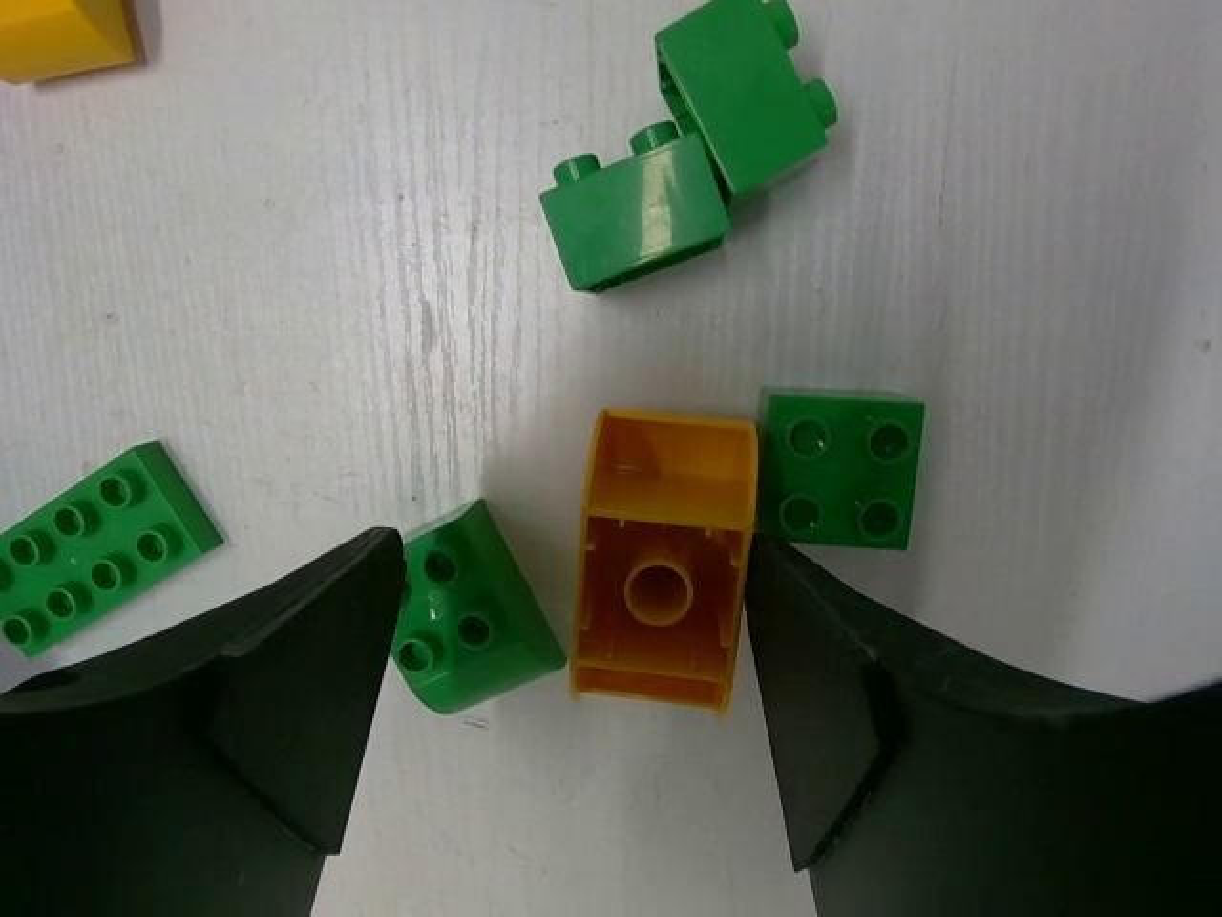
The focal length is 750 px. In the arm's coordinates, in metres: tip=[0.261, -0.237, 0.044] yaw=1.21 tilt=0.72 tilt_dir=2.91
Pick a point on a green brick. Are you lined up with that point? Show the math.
Green brick: pixel (128, 526)
Where the gripper would land, going straight down: (569, 549)
Offset right in the image ≈ -0.117 m
Offset up in the image ≈ -0.005 m (measured parallel to the ground, though from here the point appears above the landing spot)
Image right, in the arm's axes = (cos(yaw), sin(yaw)) = (cos(1.21), sin(1.21)) = (0.353, 0.936)
Image up, in the arm's axes = (-sin(yaw), cos(yaw)) = (-0.936, 0.353)
Move = offset right × image right + offset up × image up = -0.117 × (0.353, 0.936) + (-0.005) × (-0.936, 0.353) = (-0.037, -0.111) m
Target = tip + move = (0.261, -0.237) + (-0.037, -0.111) = (0.224, -0.348) m
Length of the move = √((-0.037)² + (-0.111)²) = 0.117 m
Lined up (within 0.02 m)? 0.117 ≥ 0.02, so no
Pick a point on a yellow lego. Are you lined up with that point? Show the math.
Yellow lego: pixel (669, 507)
Where the gripper would land, going straight down: (569, 549)
Offset right in the image ≈ 0.020 m
Offset up in the image ≈ 0.011 m
Image right, in the arm's axes = (cos(yaw), sin(yaw)) = (cos(1.21), sin(1.21)) = (0.353, 0.936)
Image up, in the arm's axes = (-sin(yaw), cos(yaw)) = (-0.936, 0.353)
Move = offset right × image right + offset up × image up = 0.020 × (0.353, 0.936) + 0.011 × (-0.936, 0.353) = (-0.003, 0.023) m
Target = tip + move = (0.261, -0.237) + (-0.003, 0.023) = (0.258, -0.214) m
Length of the move = √((-0.003)² + 0.023²) = 0.023 m
Lined up (within 0.02 m)? 0.023 ≥ 0.02, so no
